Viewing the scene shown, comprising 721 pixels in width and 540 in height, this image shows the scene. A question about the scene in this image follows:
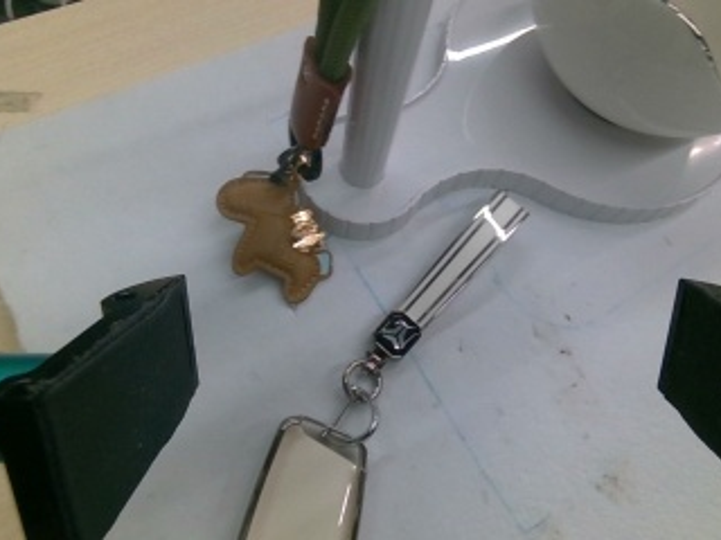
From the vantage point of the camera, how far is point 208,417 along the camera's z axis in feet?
0.626

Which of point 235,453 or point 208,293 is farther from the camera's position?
point 208,293

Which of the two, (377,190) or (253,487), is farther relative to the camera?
(377,190)

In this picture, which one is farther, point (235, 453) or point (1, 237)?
point (1, 237)

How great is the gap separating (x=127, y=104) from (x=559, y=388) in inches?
9.33

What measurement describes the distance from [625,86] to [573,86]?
2.7cm

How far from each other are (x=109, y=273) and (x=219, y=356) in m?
0.059

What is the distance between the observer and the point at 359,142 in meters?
0.189

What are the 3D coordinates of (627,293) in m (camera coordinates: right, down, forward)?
(0.126, 0.011, 0.225)

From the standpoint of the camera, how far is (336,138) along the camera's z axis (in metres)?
0.225

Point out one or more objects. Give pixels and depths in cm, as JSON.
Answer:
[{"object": "silver key fob", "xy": [307, 482], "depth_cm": 17.4}, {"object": "upright post", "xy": [379, 91], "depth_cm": 16.2}, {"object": "white bowl", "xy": [690, 57], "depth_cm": 17.0}, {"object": "brown charm", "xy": [273, 230], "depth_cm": 20.5}, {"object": "metal strap", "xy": [454, 275], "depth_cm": 20.4}]

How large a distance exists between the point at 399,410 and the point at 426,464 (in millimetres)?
23

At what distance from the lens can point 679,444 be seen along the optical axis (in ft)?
0.666

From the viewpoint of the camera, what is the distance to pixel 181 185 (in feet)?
0.733

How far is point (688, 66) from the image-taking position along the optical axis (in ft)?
0.565

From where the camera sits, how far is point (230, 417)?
19.2cm

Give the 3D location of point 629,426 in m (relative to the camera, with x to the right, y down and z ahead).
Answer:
(0.115, 0.067, 0.204)

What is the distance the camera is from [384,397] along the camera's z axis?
19.9 cm
